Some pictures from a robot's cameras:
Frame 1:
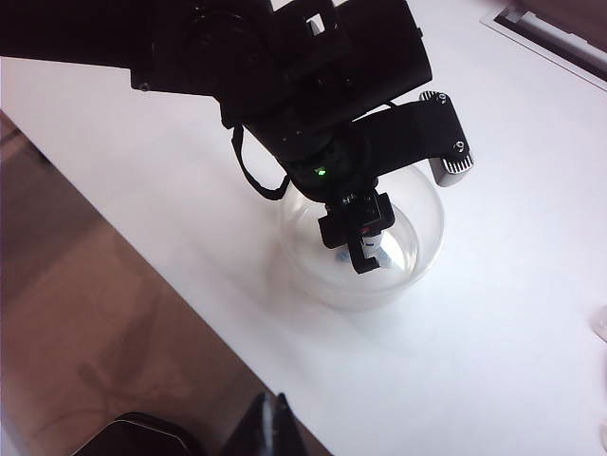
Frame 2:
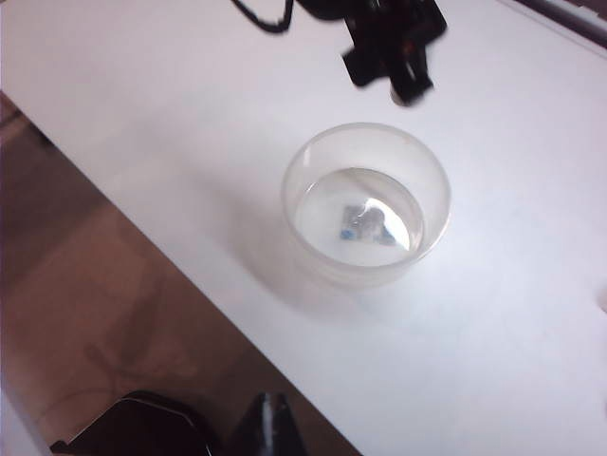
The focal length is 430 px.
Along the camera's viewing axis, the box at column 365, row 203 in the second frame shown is 46.8 centimetres out.
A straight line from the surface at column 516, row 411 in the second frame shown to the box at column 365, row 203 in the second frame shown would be 23.9 centimetres long.
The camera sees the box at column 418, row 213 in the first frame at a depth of 47.8 centimetres.
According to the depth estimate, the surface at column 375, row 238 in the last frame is 45.1 centimetres from the camera.
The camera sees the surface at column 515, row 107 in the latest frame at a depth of 51.1 centimetres.
